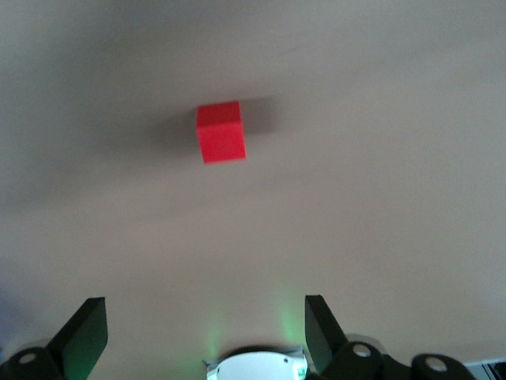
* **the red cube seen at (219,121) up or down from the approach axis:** up
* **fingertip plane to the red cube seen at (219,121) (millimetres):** 113
